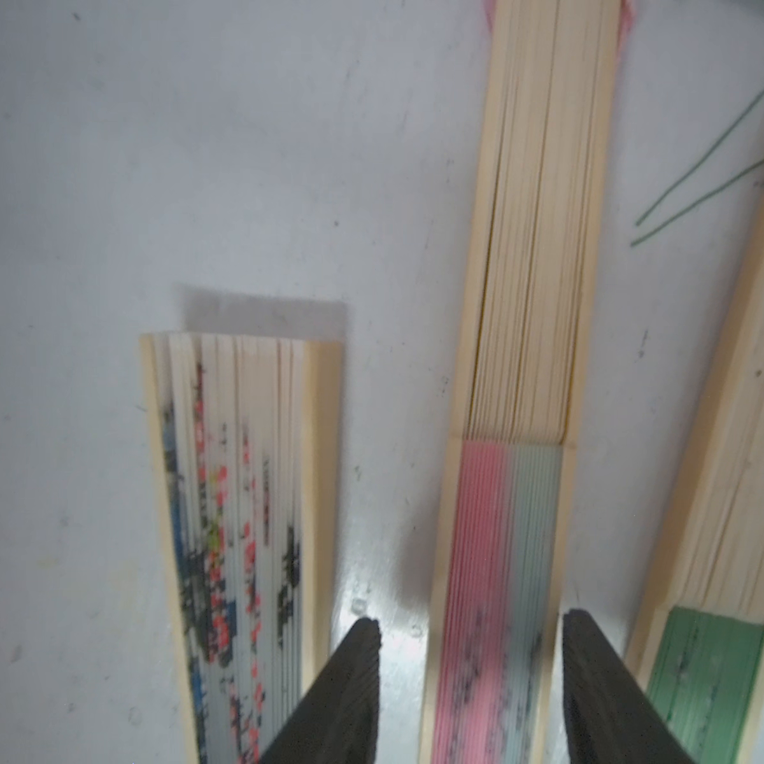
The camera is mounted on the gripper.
Operator: The green fan seen at (x=715, y=667): left or right of the hand?
Robot: right
Operator: How much more must the gripper move forward for its fingers to be level with the black-and-red inked fan seen at (x=239, y=496)?
Robot: 9 millimetres
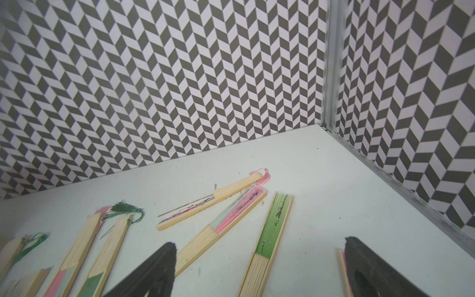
Operator: The green fan seen at (x=274, y=223): left or right of the hand?
Robot: right
Operator: How much more must the gripper move forward for its fingers to be level with the green fan seen at (x=274, y=223)?
Robot: 120 millimetres
